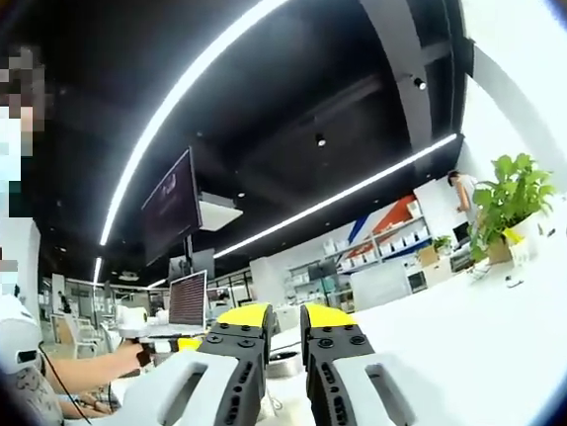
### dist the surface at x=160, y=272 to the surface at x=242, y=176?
Roughly 423 centimeters.

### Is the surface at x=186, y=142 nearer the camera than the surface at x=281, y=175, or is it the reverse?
The surface at x=186, y=142.

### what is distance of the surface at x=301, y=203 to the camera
Roughly 481 centimeters.

